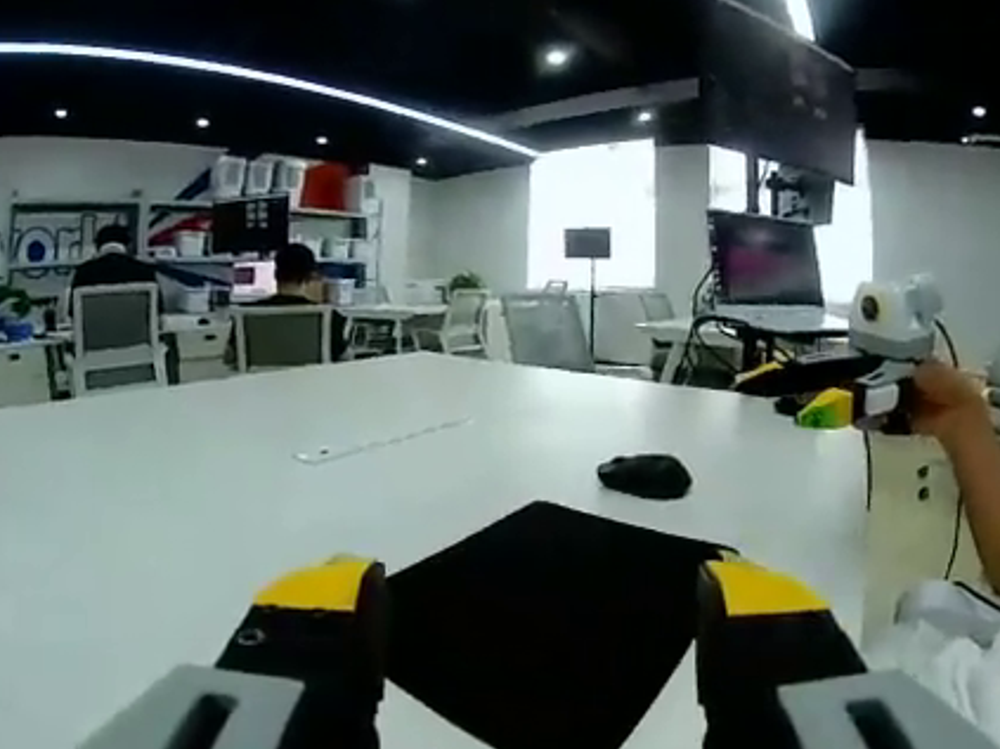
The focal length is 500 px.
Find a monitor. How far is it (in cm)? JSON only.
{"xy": [764, 263], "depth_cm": 108.6}
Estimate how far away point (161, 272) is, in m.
3.792
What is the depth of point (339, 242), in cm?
545.2
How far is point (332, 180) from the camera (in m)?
5.325
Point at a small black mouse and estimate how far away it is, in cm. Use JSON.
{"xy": [651, 476], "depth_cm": 48.4}
